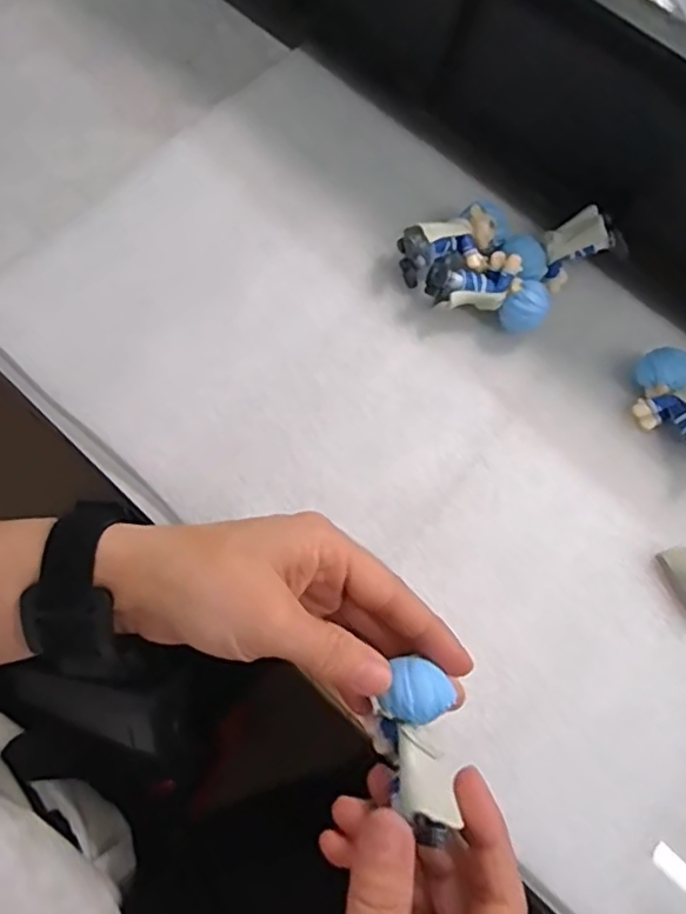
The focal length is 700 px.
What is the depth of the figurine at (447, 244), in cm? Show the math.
Edge pixels: (399, 267), (504, 229)
Real span ≈ 6.1 cm
Apparent span = sqrt((504 - 399)^2 + (267 - 229)^2) = 112 px
Distance from the camera = focal length * real span / apparent span = 700 * 6.1 / 112 = 38.1 cm
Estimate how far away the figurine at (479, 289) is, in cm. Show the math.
Edge pixels: (433, 264), (549, 309)
Real span ≈ 6.6 cm
Apparent span = sqrt((549 - 433)^2 + (309 - 264)^2) = 124 px
Distance from the camera = focal length * real span / apparent span = 700 * 6.6 / 124 = 37.3 cm
